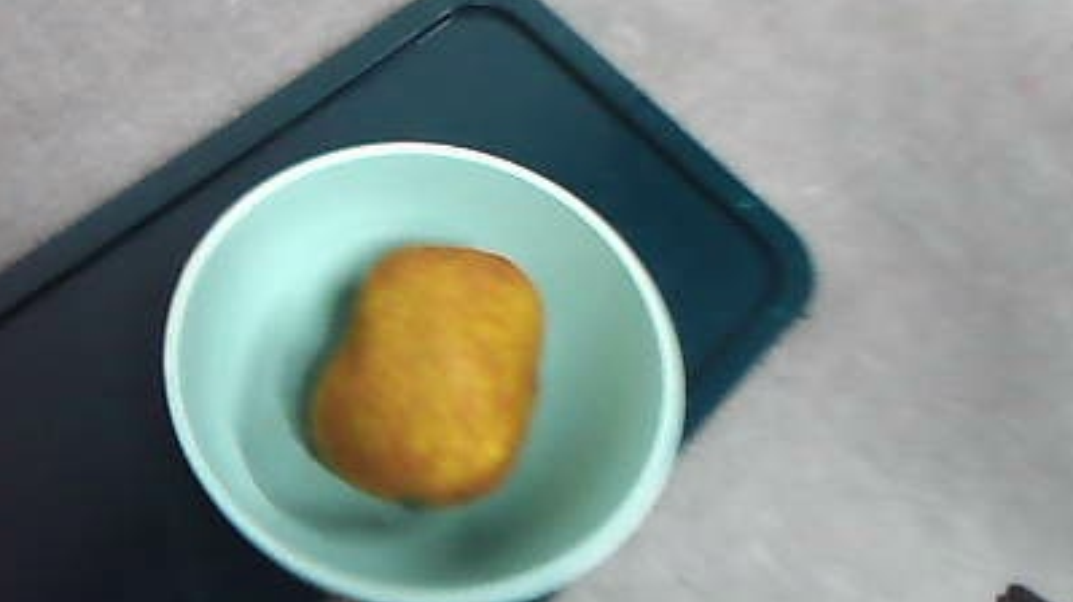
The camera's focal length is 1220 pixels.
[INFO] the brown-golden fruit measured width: 5.2 centimetres
